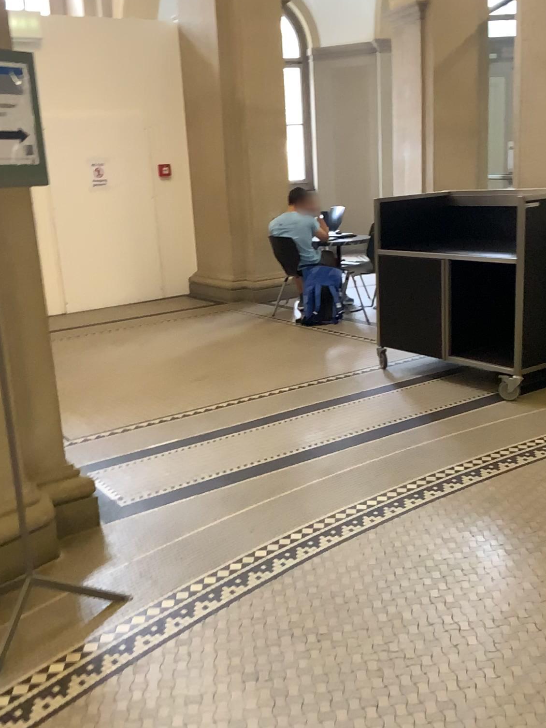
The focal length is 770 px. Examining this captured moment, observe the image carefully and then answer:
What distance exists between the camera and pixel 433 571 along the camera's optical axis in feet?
9.02

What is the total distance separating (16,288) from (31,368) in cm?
33

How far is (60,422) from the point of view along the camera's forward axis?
4.55 meters

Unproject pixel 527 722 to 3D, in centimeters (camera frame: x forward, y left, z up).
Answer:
(200, -65, -92)

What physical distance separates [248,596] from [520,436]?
197cm

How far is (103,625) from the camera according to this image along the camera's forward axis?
253 cm

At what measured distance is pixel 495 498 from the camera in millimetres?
3306

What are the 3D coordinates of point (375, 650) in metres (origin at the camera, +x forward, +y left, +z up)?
(2.32, -0.31, -0.86)

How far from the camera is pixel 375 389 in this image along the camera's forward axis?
4962 mm

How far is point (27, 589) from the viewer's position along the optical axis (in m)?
2.77

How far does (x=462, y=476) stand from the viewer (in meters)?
3.55

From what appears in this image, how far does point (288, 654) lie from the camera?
2.33 m

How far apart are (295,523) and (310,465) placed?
0.66m

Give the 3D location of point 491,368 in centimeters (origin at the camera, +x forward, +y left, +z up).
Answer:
(487, -137, -3)

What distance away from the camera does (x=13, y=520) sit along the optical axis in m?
2.88

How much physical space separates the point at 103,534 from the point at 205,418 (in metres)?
1.53
